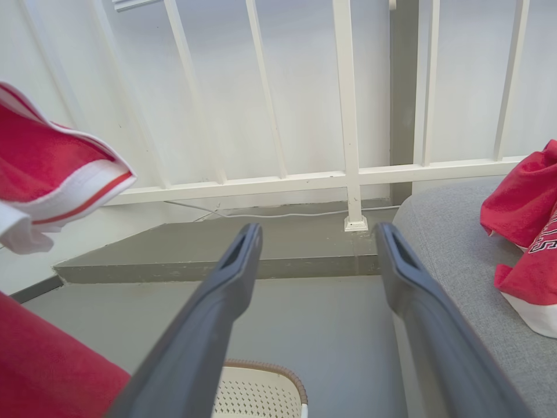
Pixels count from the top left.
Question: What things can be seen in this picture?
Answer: In view are red and white fabric items, a gray padded surface, a light-colored basket, a white railing, a thin cable and two gray gripper fingers.

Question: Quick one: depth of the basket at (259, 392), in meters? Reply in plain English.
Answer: 0.486 m or so.

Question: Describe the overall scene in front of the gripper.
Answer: The two gray gripper fingers point toward a gray floor with a raised ledge and a white railing behind it. Red and white fabric appears on both the left and right sides, with the right piece lying on a gray padded surface. Part of a light-colored woven or perforated container shows at the bottom.

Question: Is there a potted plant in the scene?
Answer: No, there is no potted plant in view.

